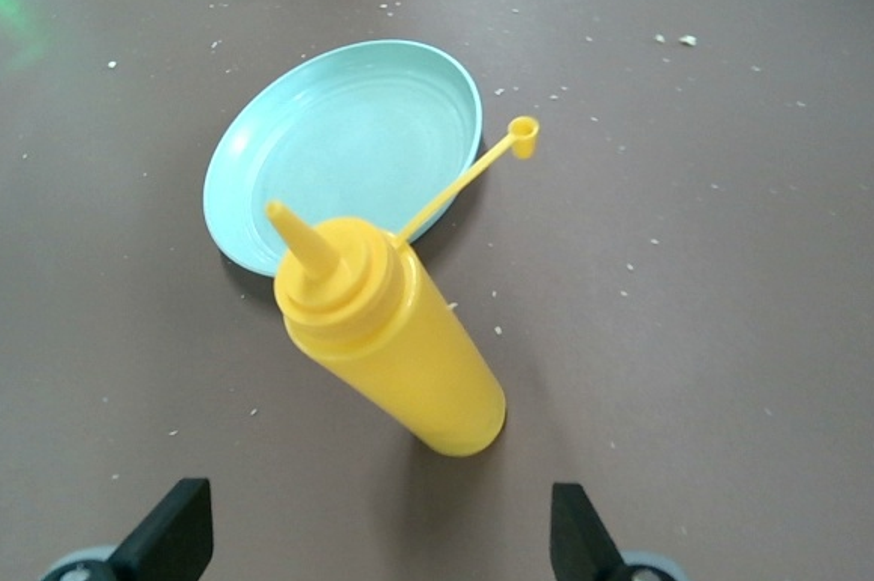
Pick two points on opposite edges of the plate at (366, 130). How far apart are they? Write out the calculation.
Actual span ≈ 19.9 cm
Edge pixels: (203, 197), (479, 100)
Span in the image = √((479 − 203)² + (197 − 100)²) = 293 px
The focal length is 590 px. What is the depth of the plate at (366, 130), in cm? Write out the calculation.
Depth = focal length × actual span ÷ span in the image = 590 × 19.9 ÷ 293 = 40.1 cm
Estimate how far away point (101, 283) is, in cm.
43.0
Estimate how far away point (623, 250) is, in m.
0.31
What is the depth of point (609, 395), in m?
0.28
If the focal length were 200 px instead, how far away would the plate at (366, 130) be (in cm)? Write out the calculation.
Depth = focal length × actual span ÷ span in the image = 200 × 19.9 ÷ 293 = 13.6 cm
